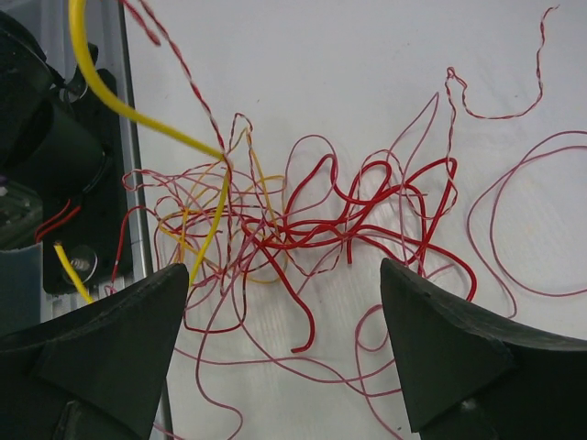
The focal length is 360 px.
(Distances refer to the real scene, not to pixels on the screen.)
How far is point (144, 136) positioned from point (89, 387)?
0.27 metres

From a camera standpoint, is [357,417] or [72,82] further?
[72,82]

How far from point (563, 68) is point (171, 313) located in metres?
0.29

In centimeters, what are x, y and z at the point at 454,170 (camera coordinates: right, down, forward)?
(10.5, -3.4, 23.7)

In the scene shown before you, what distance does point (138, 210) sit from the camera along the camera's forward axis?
280mm

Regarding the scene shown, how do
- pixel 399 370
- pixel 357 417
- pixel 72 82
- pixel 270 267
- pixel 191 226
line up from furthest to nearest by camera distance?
pixel 72 82 → pixel 191 226 → pixel 270 267 → pixel 357 417 → pixel 399 370

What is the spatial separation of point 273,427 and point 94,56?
0.35 metres

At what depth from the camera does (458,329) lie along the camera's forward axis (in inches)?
3.07

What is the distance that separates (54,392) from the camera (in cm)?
6.7

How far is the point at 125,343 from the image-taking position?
9.4cm

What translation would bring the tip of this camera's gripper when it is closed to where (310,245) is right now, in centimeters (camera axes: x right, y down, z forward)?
(1.5, -0.4, 9.1)

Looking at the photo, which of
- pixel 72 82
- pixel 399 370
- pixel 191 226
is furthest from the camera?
pixel 72 82

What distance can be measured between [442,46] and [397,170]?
0.11 m

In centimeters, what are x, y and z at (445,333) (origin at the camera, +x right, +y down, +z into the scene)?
(3.5, 2.6, 8.4)

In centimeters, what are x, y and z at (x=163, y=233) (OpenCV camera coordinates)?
(-9.9, 0.8, 27.3)

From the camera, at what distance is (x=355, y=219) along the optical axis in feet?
0.79

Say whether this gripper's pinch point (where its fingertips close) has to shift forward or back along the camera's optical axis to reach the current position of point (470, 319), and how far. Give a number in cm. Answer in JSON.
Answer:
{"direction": "back", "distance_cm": 6.5}

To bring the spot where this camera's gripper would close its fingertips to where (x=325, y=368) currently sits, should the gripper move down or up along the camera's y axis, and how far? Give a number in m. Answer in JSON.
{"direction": "down", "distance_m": 0.068}

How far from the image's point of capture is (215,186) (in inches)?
10.86

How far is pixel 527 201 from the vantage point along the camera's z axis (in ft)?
0.73

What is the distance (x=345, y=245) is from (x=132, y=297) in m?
0.16

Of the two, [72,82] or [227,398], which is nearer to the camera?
[227,398]

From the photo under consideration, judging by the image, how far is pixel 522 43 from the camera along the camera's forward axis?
0.840ft

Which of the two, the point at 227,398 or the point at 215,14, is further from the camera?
the point at 215,14

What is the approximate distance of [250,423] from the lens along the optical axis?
0.22 meters

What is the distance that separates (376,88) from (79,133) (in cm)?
22.4

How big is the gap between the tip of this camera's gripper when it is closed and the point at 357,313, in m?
0.09
